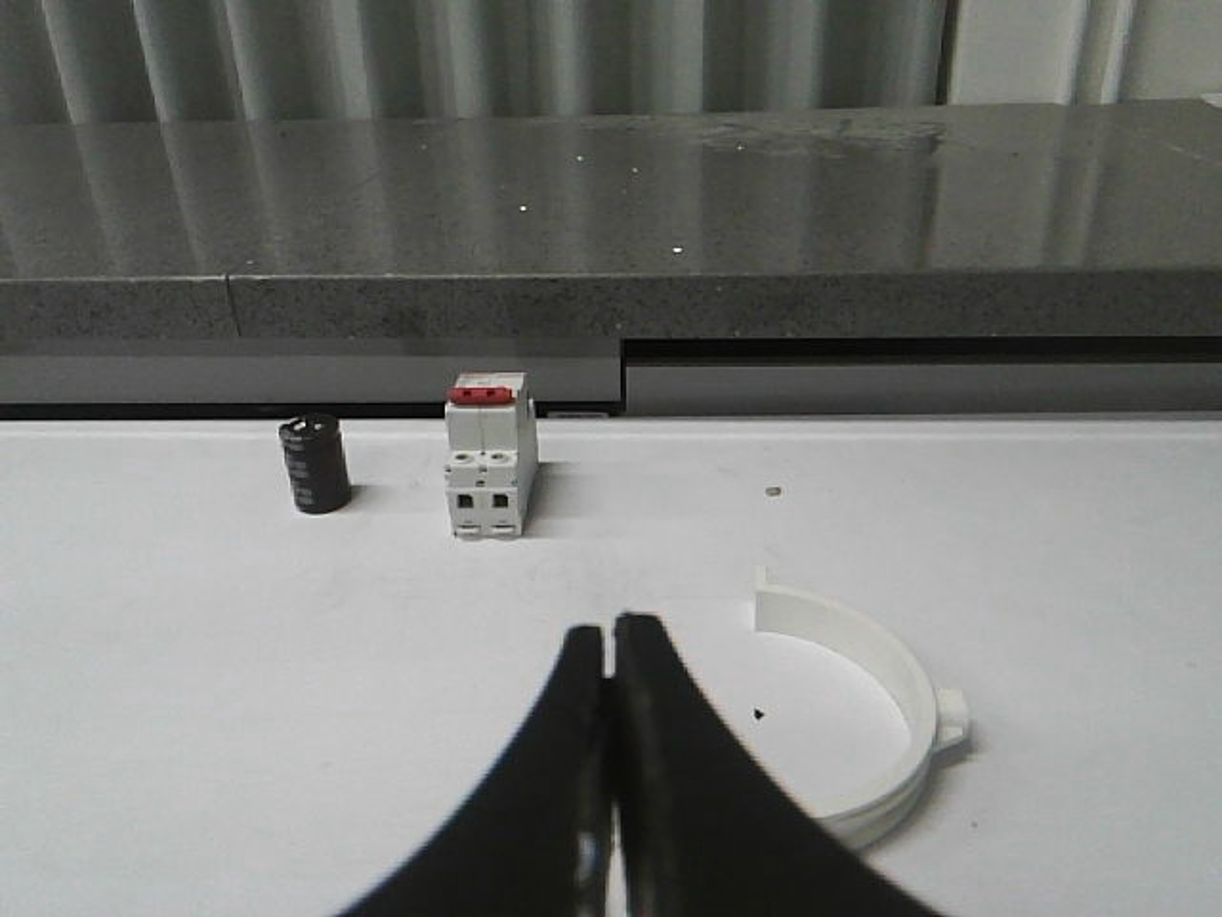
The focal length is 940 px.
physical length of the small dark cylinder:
5cm.
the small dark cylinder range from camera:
48cm.
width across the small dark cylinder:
3cm.
